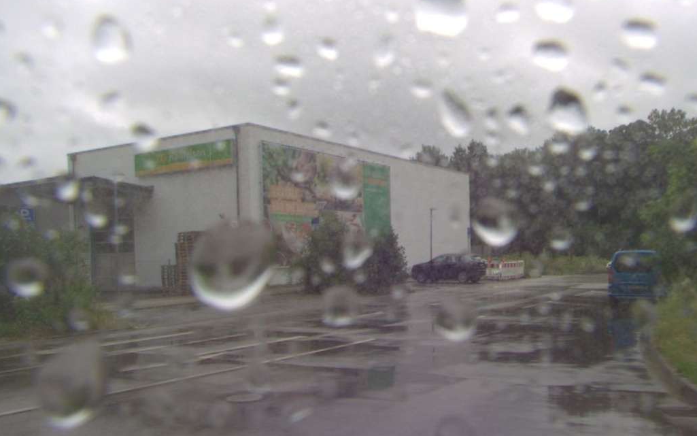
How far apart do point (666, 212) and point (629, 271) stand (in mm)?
3839

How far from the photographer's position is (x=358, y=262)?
97.0 ft

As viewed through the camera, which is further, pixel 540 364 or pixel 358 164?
pixel 358 164

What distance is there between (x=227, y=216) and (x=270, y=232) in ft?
7.62

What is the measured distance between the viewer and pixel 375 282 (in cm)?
2917

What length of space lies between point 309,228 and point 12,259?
14383 millimetres

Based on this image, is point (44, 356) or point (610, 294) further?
point (610, 294)

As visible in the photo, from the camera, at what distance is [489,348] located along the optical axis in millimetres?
11737

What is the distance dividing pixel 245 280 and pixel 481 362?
25.1 meters

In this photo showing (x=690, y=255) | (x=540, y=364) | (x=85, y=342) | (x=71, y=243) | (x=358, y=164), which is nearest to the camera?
(x=540, y=364)

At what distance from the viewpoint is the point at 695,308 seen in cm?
1147

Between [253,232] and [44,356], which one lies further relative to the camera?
[253,232]

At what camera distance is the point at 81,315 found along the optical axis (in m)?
17.2

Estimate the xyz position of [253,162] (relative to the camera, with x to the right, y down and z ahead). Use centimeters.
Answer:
(-466, -262, 3404)

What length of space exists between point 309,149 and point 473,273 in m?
11.2

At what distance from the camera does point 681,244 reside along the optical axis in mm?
16569

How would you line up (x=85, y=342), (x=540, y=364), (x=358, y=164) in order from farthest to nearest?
(x=358, y=164) > (x=85, y=342) > (x=540, y=364)

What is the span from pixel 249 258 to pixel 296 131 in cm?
742

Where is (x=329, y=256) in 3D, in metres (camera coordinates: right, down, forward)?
(-0.86, 1.76, 31.32)

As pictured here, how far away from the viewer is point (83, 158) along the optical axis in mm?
41970

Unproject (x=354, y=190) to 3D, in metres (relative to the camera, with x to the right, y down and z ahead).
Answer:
(0.41, -1.62, 41.08)

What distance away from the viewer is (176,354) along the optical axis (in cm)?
1183

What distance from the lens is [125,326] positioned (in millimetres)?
17277
